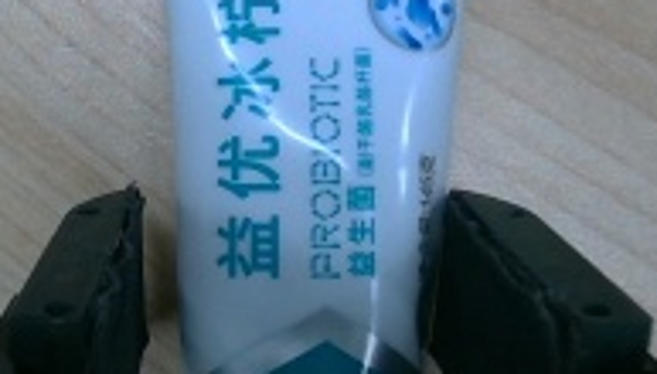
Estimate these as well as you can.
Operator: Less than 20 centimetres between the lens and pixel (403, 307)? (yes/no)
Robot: Yes
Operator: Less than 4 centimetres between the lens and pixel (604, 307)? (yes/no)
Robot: No
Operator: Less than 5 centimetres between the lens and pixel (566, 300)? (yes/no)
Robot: No
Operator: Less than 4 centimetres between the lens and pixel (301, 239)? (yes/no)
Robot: No
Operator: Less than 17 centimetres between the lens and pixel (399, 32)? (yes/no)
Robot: Yes
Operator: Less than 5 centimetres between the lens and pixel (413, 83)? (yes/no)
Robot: No
